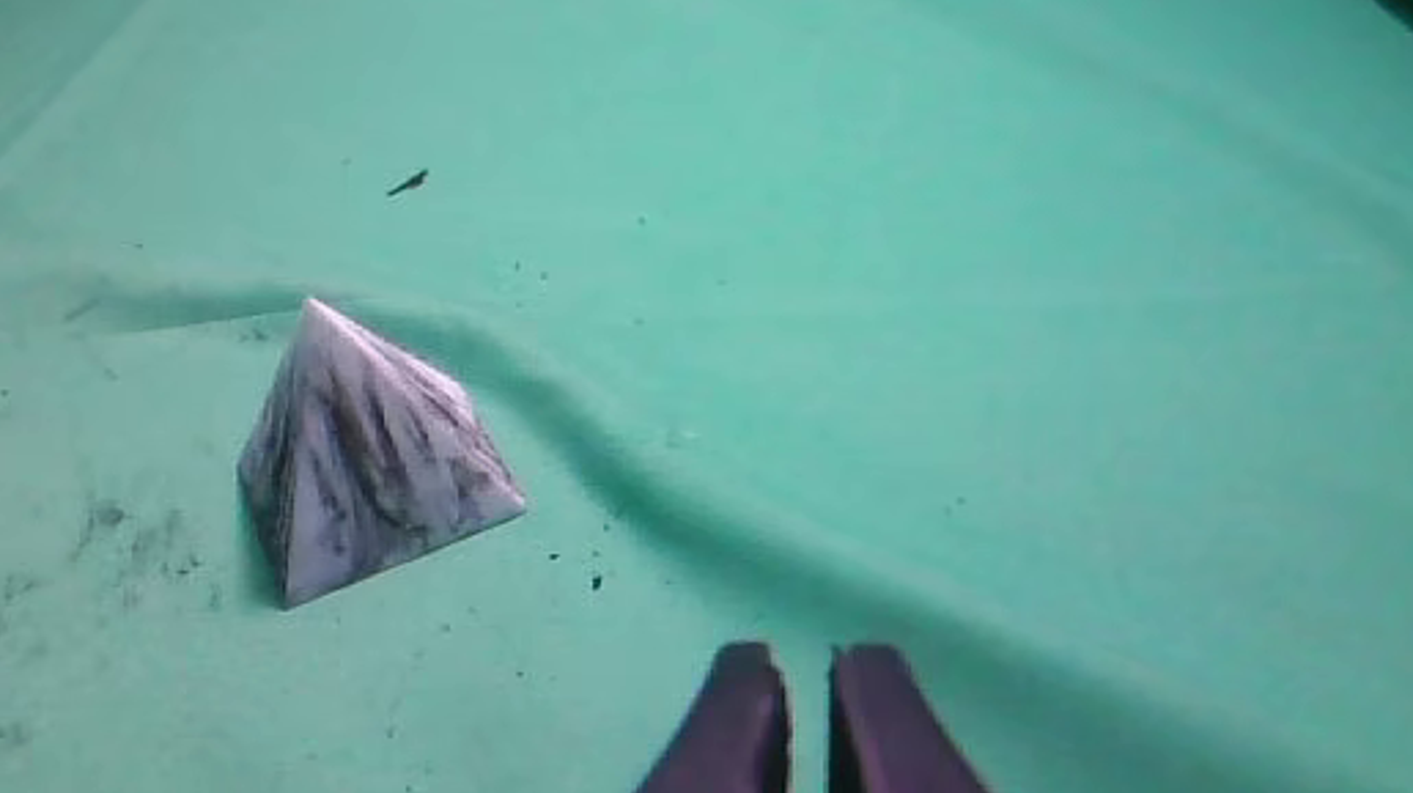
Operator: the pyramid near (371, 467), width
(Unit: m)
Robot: Something like 0.06m.
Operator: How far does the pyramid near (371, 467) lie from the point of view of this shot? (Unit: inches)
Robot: 12in from the camera.
